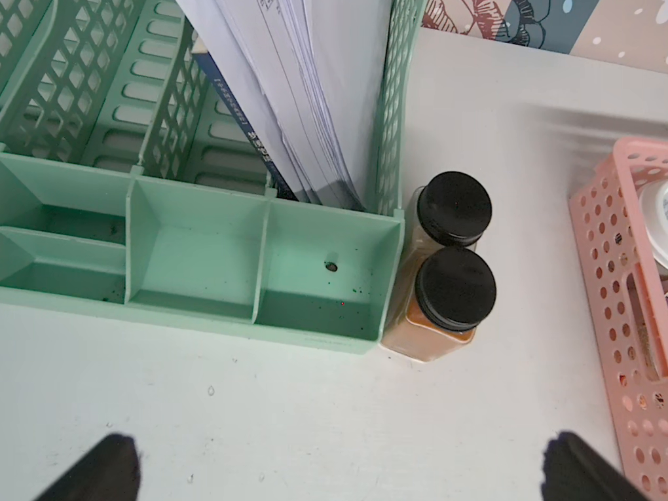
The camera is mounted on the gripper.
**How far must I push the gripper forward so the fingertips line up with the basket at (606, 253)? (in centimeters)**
Still 22.1 centimeters.

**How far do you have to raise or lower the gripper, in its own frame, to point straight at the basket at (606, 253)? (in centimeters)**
Shift 9.8 centimeters down.

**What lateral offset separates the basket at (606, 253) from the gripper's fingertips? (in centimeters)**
For the basket at (606, 253): 20.3 centimeters right.

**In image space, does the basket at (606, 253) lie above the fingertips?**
Yes.

